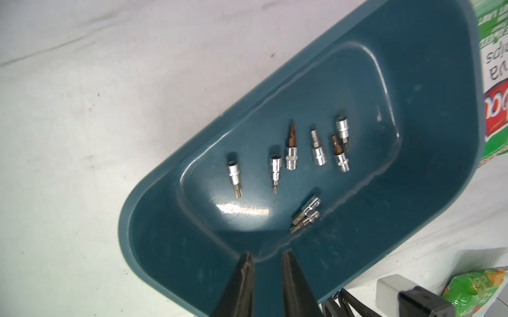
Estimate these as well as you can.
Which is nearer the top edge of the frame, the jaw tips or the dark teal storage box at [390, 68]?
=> The dark teal storage box at [390, 68] is closer to the top edge than the jaw tips.
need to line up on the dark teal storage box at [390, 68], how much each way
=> 4.6 inches to the right and 3.3 inches up should do it.
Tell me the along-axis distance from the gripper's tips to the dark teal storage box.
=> Looks like 4.3 inches.
